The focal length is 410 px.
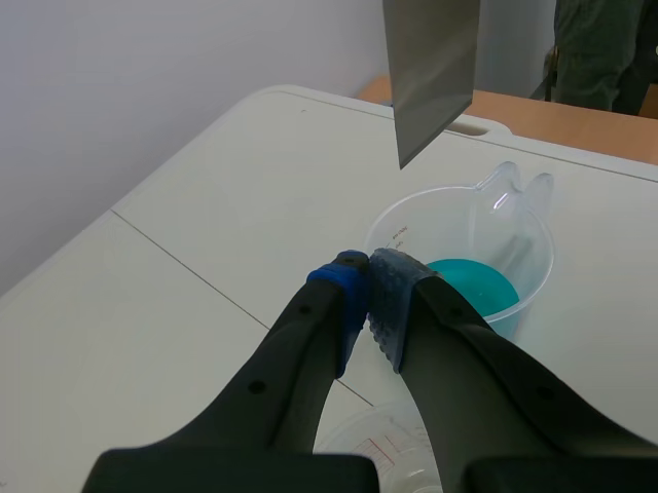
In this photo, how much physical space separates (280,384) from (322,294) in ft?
0.10

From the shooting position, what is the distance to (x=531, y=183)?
1.068ft

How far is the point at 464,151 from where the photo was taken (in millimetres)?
382

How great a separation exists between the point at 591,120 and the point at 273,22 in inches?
21.48

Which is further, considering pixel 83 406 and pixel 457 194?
pixel 83 406

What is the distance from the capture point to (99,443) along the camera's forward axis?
290mm

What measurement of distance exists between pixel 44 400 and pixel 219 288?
165 mm

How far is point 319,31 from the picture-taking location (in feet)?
2.41

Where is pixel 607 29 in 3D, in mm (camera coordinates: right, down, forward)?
(678, -558, 989)

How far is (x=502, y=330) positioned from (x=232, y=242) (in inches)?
9.96

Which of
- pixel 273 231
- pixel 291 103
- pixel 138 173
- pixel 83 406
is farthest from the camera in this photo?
pixel 138 173

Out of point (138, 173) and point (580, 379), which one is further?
point (138, 173)

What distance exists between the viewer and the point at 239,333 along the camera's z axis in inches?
12.62

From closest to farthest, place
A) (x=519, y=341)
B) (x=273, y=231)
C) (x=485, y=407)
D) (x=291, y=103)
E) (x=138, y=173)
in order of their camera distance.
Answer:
(x=485, y=407) → (x=519, y=341) → (x=273, y=231) → (x=291, y=103) → (x=138, y=173)

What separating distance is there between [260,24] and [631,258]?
0.62m

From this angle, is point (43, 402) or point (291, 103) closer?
point (43, 402)

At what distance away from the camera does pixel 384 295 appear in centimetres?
10.4

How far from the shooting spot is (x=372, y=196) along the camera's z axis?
0.38m

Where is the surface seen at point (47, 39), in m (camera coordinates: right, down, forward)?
(-0.337, -0.255, 0.473)

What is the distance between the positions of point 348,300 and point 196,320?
273 millimetres

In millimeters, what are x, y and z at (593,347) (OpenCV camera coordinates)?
(157, 56, 241)

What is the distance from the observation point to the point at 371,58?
86.6 centimetres

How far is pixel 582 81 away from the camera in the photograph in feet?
3.60
